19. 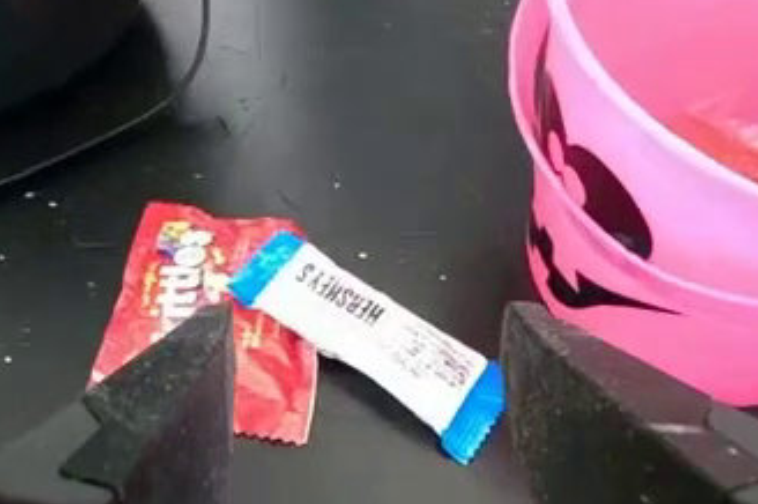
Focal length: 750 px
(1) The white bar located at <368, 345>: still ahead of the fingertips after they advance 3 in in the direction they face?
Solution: yes
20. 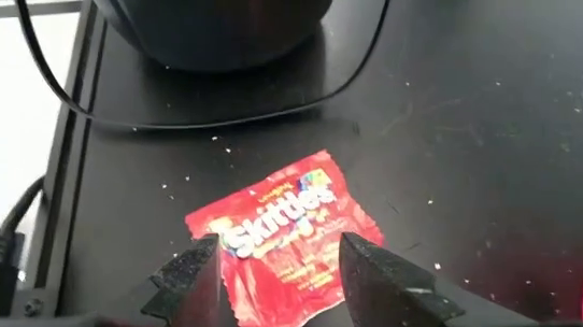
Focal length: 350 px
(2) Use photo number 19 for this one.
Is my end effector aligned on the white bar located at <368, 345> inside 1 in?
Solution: no
